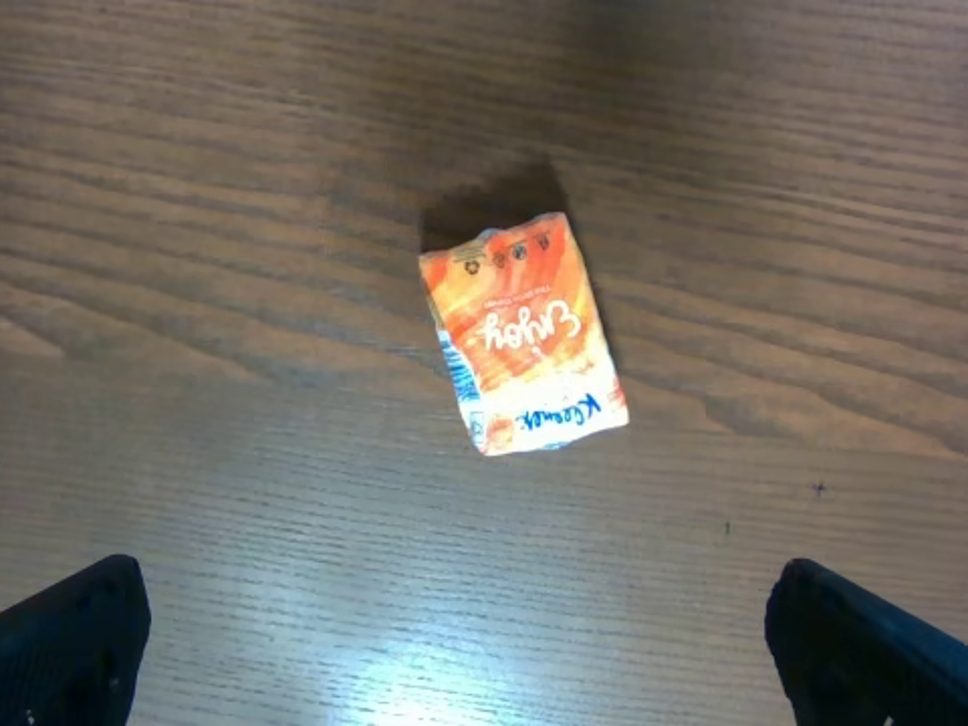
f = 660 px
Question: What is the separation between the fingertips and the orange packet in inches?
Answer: 4.8 in

